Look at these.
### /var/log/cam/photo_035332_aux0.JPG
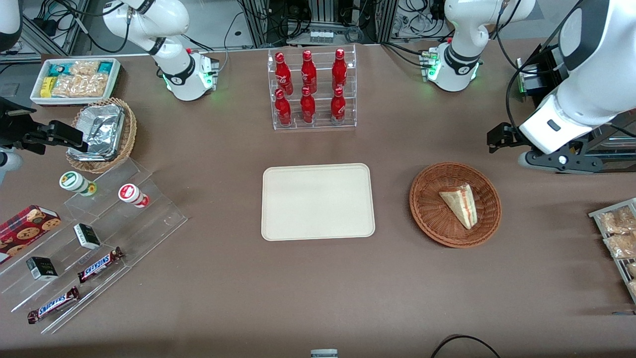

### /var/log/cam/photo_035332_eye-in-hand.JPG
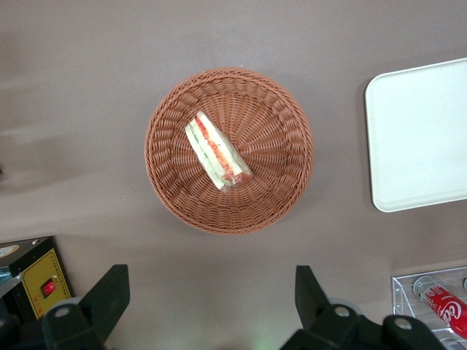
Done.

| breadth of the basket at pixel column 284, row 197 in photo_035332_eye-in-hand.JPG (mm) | 291 |
